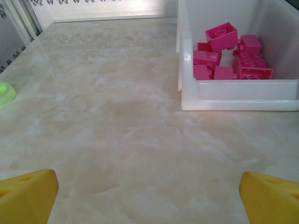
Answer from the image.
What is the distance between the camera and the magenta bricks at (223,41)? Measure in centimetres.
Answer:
roughly 22.4 cm
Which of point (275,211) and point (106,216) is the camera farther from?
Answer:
point (106,216)
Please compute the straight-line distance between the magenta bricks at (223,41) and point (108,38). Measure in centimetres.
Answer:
roughly 21.6 cm
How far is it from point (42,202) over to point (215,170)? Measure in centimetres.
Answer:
roughly 13.5 cm
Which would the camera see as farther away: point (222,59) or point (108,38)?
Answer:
point (108,38)
